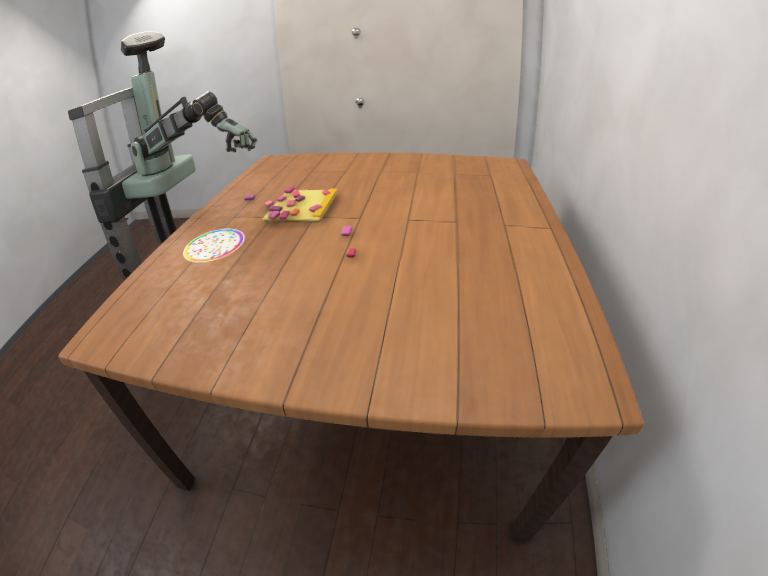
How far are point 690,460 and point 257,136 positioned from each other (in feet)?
9.460

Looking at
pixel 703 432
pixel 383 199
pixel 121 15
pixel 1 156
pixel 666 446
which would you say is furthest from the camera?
pixel 121 15

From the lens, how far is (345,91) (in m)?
2.287

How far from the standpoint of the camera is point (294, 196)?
1335 millimetres

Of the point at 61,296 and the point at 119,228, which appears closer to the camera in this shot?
the point at 119,228

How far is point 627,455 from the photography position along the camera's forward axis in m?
0.917

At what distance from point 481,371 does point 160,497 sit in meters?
1.251

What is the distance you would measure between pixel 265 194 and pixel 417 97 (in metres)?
1.340

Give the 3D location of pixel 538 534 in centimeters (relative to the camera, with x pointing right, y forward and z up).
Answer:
(49.7, 103.0, -79.3)

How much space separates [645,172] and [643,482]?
0.858 metres

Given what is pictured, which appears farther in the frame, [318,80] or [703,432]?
[318,80]

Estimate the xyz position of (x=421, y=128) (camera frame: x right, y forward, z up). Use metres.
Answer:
(0.239, 2.372, 1.018)

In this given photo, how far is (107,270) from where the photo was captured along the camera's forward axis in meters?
2.432

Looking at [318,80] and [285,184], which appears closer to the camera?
[285,184]

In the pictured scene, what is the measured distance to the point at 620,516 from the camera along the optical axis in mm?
865

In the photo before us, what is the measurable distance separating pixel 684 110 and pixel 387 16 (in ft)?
6.173

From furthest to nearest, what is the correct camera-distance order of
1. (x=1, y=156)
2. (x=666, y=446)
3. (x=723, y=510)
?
(x=1, y=156)
(x=666, y=446)
(x=723, y=510)

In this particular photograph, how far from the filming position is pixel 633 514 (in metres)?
0.798

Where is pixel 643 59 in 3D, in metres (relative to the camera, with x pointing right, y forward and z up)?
(0.759, 0.842, 0.668)

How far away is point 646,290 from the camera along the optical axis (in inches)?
36.73

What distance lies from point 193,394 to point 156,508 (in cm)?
85.2

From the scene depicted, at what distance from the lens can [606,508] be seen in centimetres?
96.4

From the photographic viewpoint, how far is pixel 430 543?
1046mm
